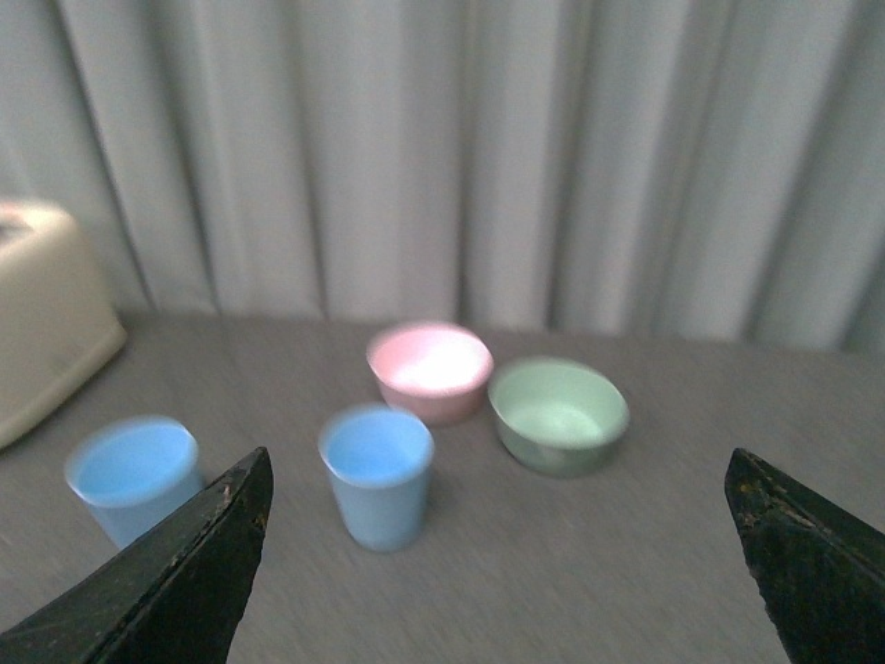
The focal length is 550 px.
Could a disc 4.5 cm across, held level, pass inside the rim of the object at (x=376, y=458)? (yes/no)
Yes
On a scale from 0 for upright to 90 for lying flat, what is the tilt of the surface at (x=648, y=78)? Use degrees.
3°
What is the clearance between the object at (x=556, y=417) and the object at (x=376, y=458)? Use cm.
8.4 cm
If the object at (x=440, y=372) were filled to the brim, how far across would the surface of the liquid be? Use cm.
11.5 cm
